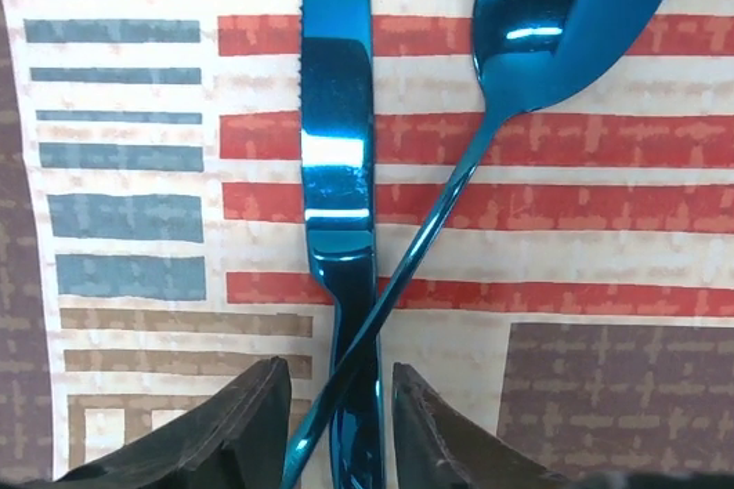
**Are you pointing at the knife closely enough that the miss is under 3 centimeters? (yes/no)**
No.

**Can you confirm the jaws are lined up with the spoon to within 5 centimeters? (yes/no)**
No.

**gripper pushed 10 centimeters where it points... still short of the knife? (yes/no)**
No.

